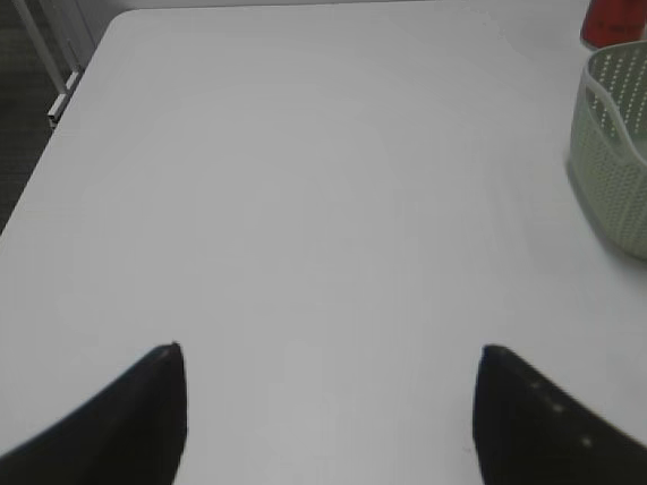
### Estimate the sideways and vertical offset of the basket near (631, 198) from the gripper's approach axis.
right 20.5 cm and down 3.7 cm

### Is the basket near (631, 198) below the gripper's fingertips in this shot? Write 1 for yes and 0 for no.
0

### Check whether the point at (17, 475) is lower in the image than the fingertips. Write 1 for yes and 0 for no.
1

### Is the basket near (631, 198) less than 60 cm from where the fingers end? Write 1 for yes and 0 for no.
1

